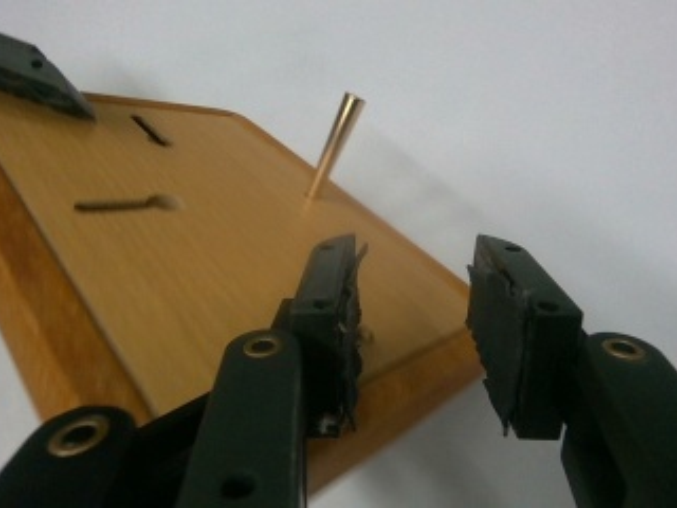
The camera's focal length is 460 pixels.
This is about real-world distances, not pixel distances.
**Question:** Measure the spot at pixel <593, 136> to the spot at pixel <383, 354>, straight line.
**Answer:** 6.0 inches

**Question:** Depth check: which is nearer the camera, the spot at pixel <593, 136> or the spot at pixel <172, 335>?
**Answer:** the spot at pixel <172, 335>

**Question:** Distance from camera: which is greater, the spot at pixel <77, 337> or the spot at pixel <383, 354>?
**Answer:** the spot at pixel <383, 354>

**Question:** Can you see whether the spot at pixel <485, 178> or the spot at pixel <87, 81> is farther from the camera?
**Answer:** the spot at pixel <87, 81>

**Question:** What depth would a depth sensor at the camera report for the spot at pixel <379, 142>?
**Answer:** 8.6 inches

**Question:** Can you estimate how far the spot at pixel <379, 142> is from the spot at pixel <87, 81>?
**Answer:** 8.3 inches

